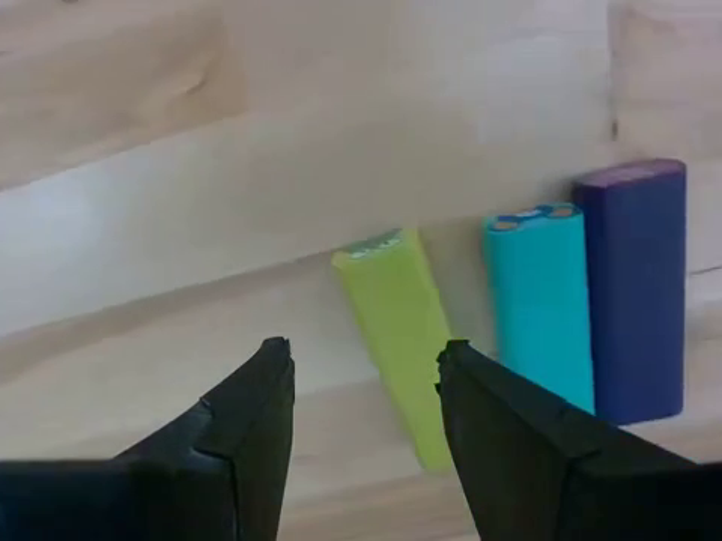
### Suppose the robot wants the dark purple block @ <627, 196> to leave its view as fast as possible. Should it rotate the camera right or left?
left

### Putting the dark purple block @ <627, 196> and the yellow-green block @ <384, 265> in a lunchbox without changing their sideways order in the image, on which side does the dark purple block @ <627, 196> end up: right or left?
right

